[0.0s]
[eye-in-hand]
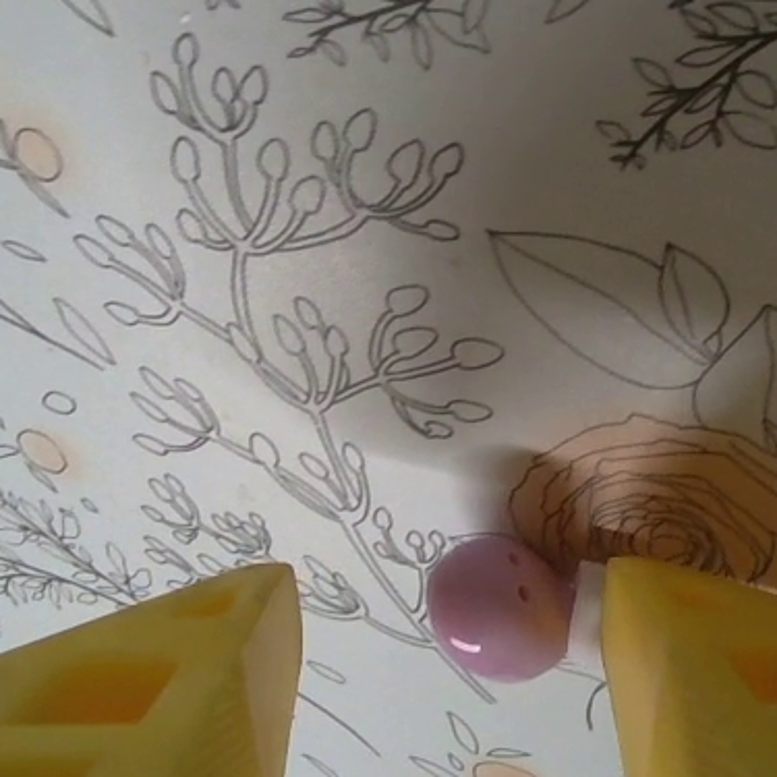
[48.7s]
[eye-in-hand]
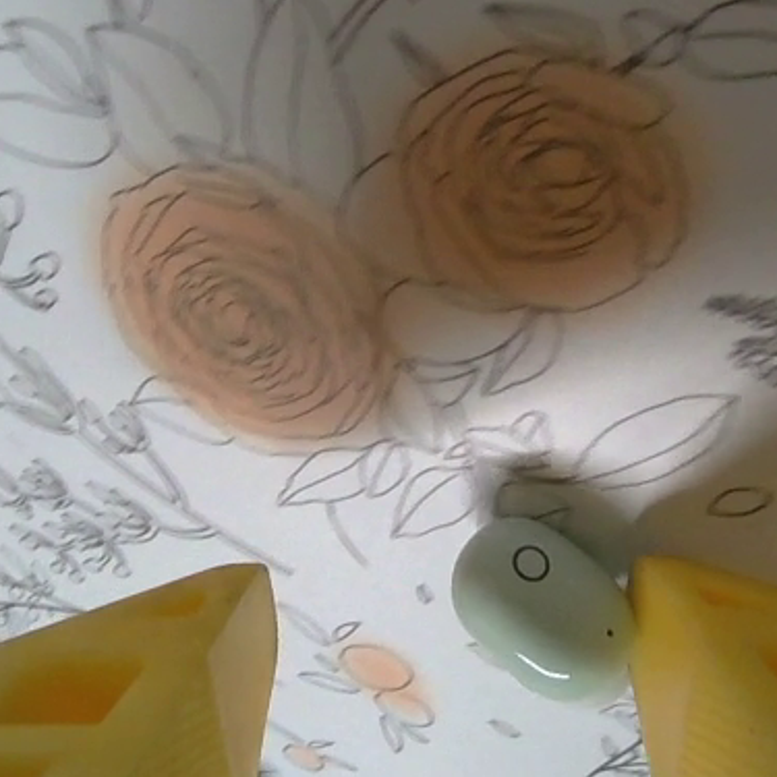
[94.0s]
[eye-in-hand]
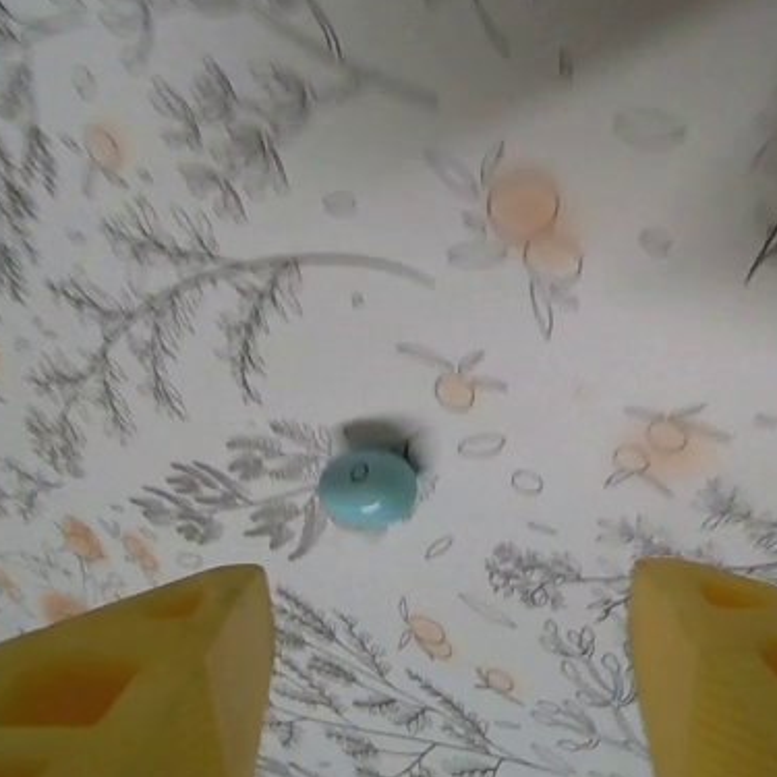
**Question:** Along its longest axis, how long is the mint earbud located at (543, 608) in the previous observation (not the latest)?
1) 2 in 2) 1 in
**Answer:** 2

